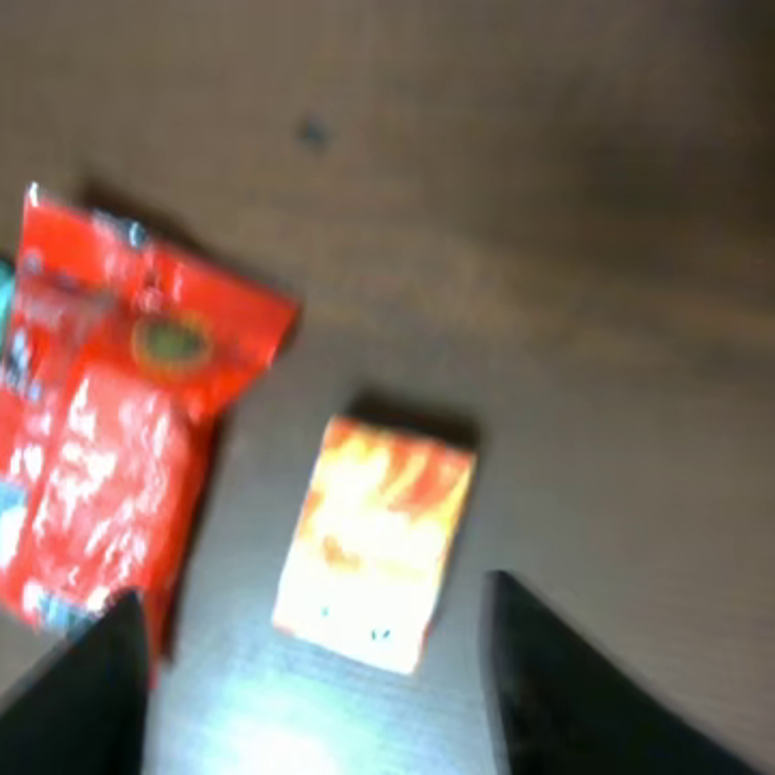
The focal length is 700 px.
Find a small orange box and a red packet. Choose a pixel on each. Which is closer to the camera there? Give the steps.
Small orange box: pixel (390, 476), depth: about 23.2 cm
Red packet: pixel (147, 334), depth: about 25.5 cm
Comparison: 23.2 < 25.5
Closer to the camera: small orange box
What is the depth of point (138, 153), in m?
0.294
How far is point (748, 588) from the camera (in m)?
0.230
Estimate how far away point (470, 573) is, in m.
0.251
